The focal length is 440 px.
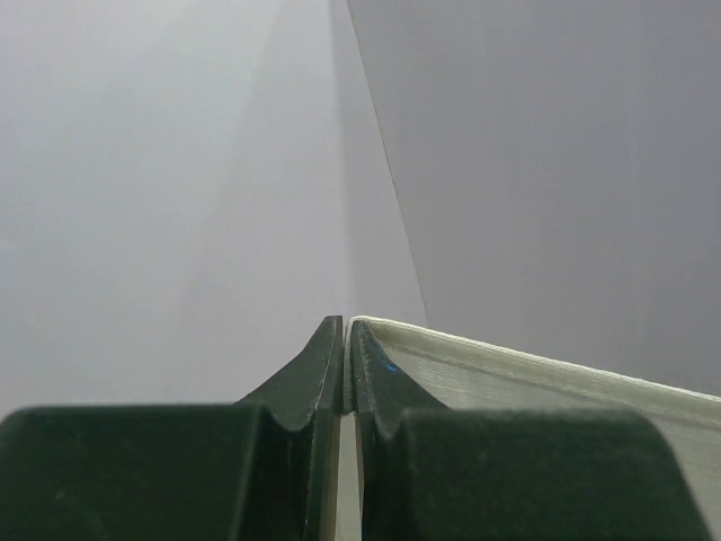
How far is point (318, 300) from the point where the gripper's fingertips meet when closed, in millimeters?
485

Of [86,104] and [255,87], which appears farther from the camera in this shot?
[255,87]

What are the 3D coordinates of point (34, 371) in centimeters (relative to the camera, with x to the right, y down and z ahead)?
(-25.7, 7.8, 35.4)

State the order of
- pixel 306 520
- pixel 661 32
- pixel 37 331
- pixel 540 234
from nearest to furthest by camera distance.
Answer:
pixel 306 520, pixel 37 331, pixel 661 32, pixel 540 234

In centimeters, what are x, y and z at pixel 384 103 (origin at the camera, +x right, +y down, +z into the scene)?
(5.8, -30.2, 77.8)

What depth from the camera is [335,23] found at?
0.727 metres

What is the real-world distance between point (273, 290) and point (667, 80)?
2.006 feet

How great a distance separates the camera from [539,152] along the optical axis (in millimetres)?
709

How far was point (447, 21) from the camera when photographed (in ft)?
2.284

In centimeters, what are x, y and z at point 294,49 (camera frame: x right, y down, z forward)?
(-8.3, -32.6, 63.5)

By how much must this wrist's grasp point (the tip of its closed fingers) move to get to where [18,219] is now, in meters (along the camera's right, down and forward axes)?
(-0.267, -0.063, 0.203)

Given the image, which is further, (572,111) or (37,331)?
(572,111)

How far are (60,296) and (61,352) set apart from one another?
0.153 feet

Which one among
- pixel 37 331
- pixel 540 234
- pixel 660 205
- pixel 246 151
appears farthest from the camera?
pixel 540 234

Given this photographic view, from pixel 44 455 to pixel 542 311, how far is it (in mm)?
873

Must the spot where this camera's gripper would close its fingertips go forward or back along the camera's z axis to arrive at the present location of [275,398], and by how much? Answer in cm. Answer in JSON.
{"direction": "back", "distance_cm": 6.9}

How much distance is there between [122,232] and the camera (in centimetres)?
41.2

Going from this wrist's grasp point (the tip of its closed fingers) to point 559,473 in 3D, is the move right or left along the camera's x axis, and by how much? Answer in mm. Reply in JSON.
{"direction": "right", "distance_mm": 16}

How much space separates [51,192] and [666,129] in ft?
2.501

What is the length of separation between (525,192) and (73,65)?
25.47 inches

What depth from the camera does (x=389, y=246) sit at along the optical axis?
813 millimetres

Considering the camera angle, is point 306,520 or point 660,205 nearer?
point 306,520

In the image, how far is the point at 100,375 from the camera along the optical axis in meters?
0.389

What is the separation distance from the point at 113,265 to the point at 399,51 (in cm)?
57.9

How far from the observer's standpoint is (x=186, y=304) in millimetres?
458

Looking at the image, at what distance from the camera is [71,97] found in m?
0.384

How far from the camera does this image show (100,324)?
15.46 inches
